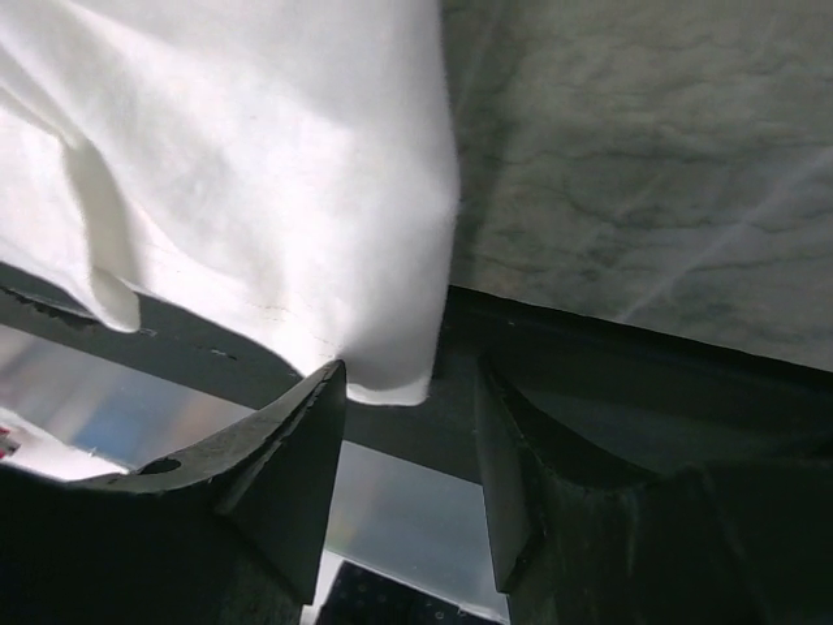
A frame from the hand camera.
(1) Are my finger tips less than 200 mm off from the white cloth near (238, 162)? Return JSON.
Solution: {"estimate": true}
